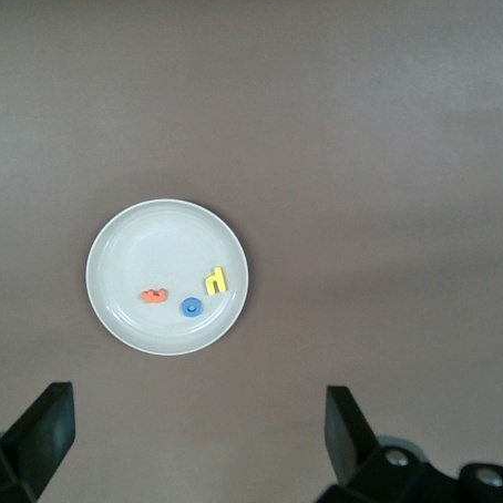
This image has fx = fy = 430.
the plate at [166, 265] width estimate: 0.20 m.
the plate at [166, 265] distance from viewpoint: 0.54 m.
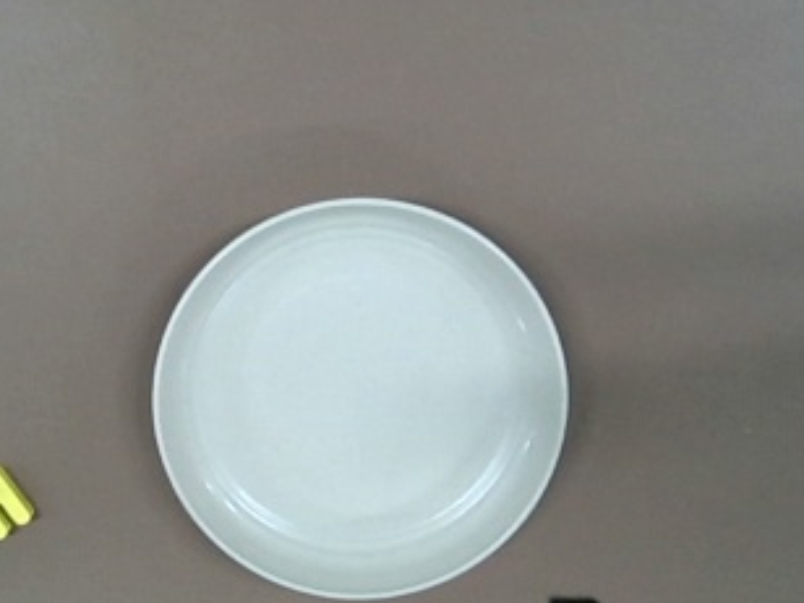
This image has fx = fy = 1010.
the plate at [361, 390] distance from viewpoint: 0.50 m.
